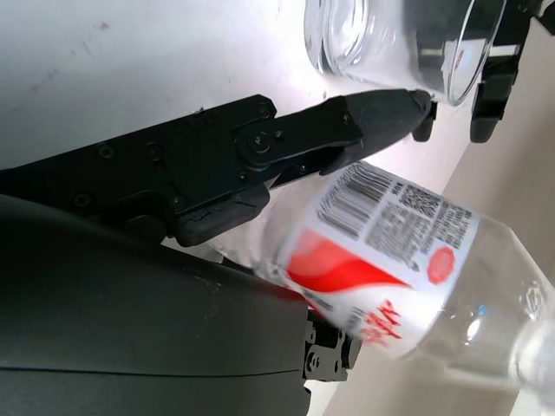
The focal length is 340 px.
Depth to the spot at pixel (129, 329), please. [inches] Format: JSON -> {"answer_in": 2.2}
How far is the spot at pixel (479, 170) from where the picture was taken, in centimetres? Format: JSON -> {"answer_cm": 75.8}
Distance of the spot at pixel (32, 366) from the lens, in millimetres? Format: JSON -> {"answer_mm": 45}
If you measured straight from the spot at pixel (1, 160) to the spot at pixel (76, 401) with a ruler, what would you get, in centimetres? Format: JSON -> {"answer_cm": 9.1}
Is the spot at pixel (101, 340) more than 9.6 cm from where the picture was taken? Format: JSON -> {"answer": false}
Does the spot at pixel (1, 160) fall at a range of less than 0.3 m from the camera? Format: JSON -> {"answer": true}
